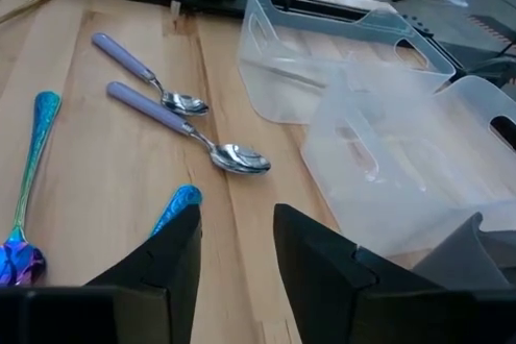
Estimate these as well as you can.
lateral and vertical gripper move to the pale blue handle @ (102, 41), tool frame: 5 inches to the left, 2 inches up
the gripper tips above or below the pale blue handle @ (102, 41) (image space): below
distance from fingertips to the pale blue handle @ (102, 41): 12 inches
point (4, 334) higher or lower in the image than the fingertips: lower
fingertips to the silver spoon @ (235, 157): 7 inches
